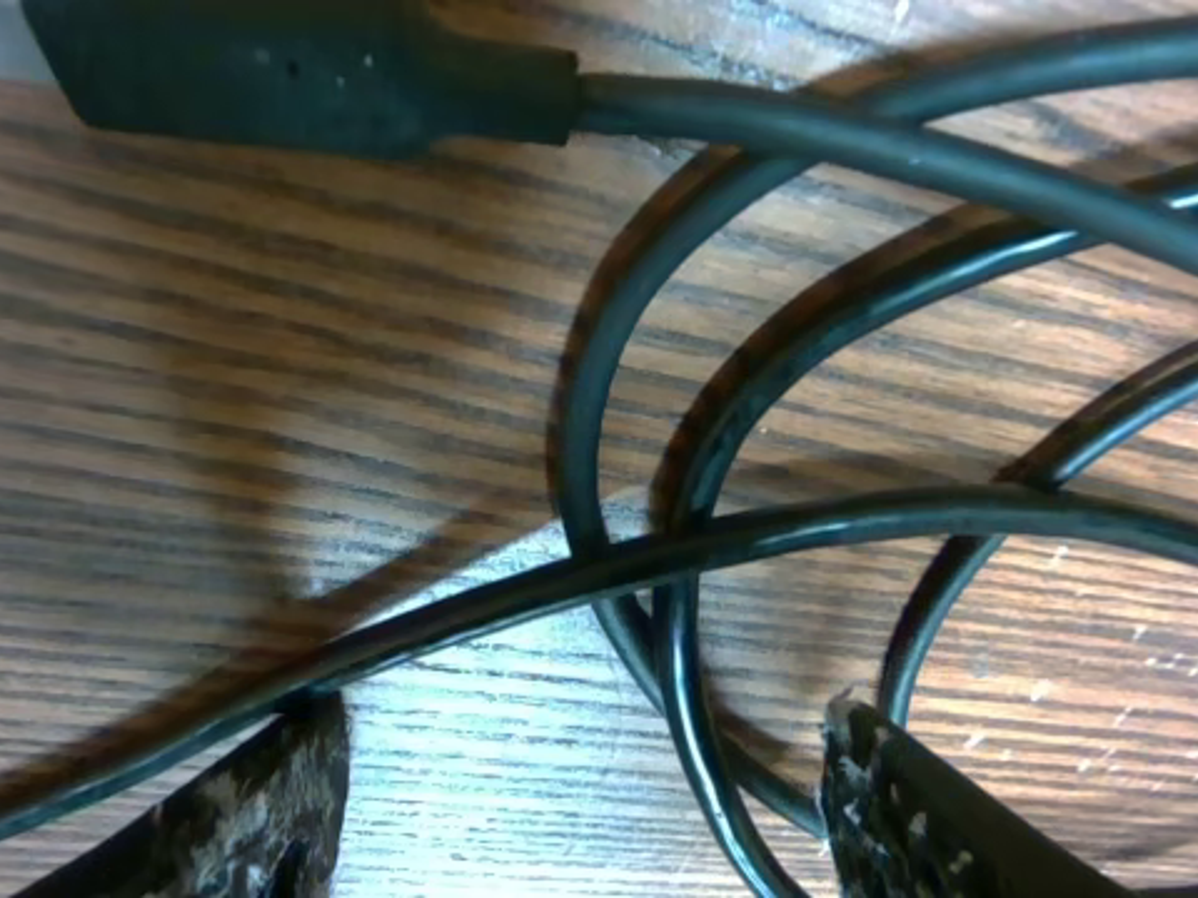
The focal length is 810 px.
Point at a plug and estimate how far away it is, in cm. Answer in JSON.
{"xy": [330, 76], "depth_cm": 5.7}
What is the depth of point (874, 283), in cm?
7.6
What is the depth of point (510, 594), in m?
0.087
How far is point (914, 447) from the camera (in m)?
0.086
